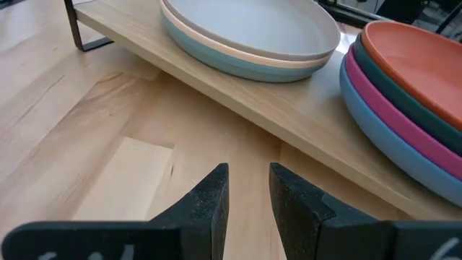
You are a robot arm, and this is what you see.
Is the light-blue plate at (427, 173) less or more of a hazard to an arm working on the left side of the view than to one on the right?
less

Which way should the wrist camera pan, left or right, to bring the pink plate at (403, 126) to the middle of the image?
right

